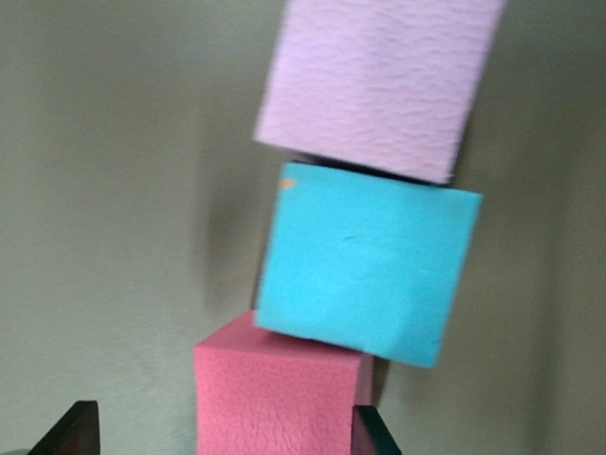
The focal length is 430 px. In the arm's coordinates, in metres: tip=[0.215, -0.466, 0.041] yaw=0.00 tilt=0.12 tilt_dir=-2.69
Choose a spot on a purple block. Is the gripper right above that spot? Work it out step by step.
Purple block: at (375, 78)
Where the gripper would land: (226, 427)
Offset right in the image ≈ 0.051 m
Offset up in the image ≈ 0.121 m
Image right, in the arm's axes = (cos(yaw), sin(yaw)) = (cos(0.00), sin(0.00)) = (1.000, 0.000)
Image up, in the arm's axes = (-sin(yaw), cos(yaw)) = (0.000, 1.000)
Move = offset right × image right + offset up × image up = 0.051 × (1.000, 0.000) + 0.121 × (0.000, 1.000) = (0.051, 0.121) m
Target = tip + move = (0.215, -0.466) + (0.051, 0.121) = (0.266, -0.345) m
Distance to move = √(0.051² + 0.121²) = 0.131 m
Lined up (within 0.02 m)? 0.131 ≥ 0.02, so no
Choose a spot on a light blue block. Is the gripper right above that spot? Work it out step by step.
Light blue block: at (367, 250)
Where the gripper would land: (226, 427)
Offset right in the image ≈ 0.050 m
Offset up in the image ≈ 0.068 m
Image right, in the arm's axes = (cos(yaw), sin(yaw)) = (cos(0.00), sin(0.00)) = (1.000, 0.000)
Image up, in the arm's axes = (-sin(yaw), cos(yaw)) = (0.000, 1.000)
Move = offset right × image right + offset up × image up = 0.050 × (1.000, 0.000) + 0.068 × (0.000, 1.000) = (0.050, 0.068) m
Target = tip + move = (0.215, -0.466) + (0.050, 0.068) = (0.265, -0.398) m
Distance to move = √(0.050² + 0.068²) = 0.084 m
Lined up (within 0.02 m)? 0.084 ≥ 0.02, so no
